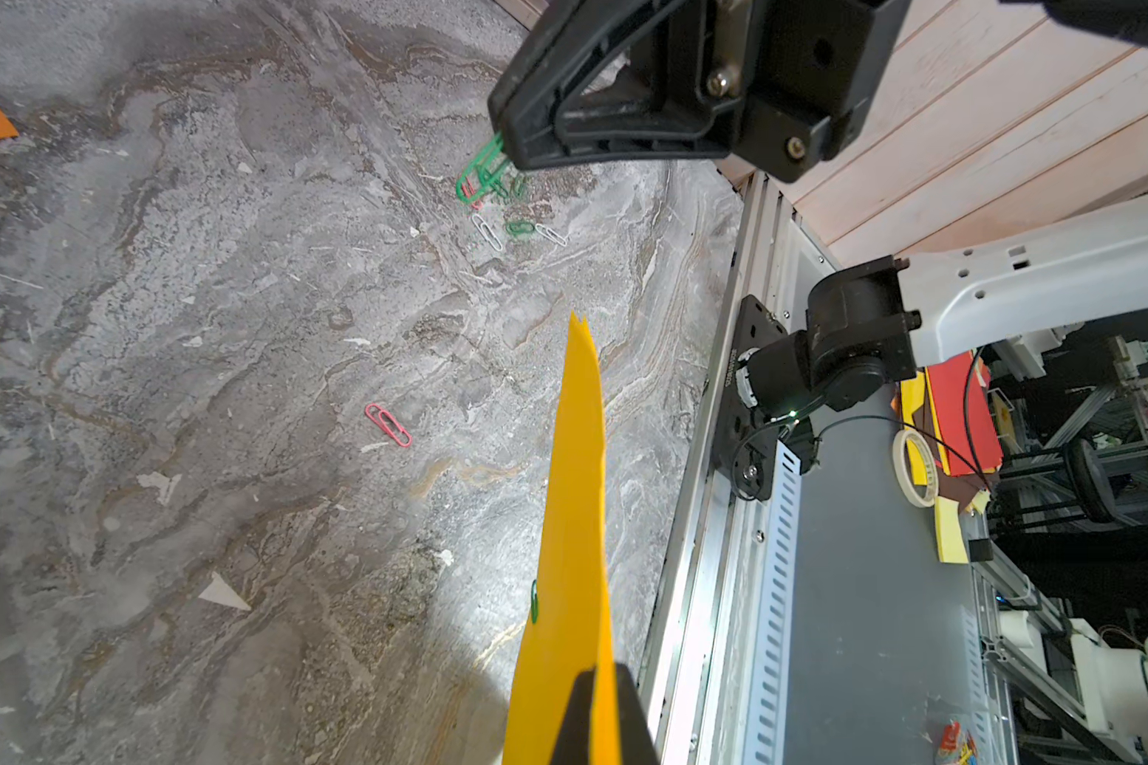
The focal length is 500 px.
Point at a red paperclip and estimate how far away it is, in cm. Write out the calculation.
Pixel: (376, 412)
Opposite edges: (368, 405), (411, 443)
Size in pixels = √((411 − 368)² + (443 − 405)²) = 57 px
True size ≈ 2.8 cm
Depth = focal length × true size ÷ size in pixels = 500 × 2.8 ÷ 57 = 24.6 cm
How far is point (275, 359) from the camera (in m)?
0.236
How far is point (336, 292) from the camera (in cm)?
26.3
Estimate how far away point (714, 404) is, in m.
0.428
